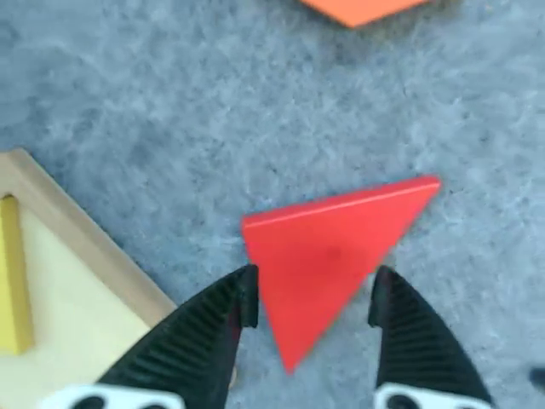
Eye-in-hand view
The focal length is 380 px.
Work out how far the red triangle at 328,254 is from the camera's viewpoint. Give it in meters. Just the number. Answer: 0.13
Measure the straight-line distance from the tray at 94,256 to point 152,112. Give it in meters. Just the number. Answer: 0.06
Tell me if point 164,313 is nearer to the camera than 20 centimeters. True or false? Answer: True
